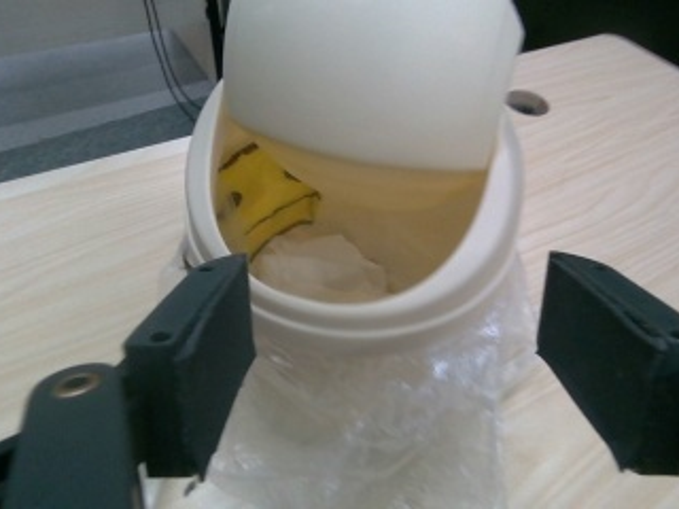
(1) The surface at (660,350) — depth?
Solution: about 6.5cm
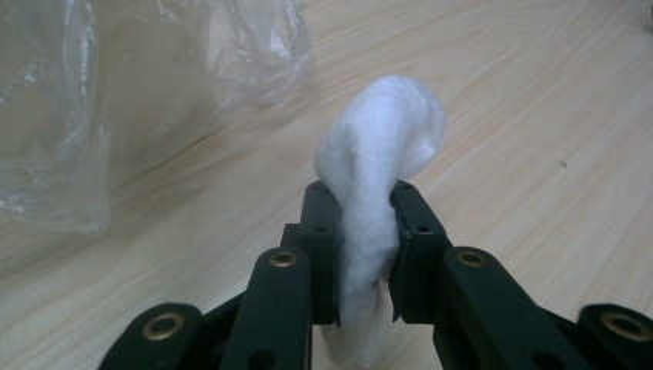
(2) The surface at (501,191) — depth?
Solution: about 17.4cm
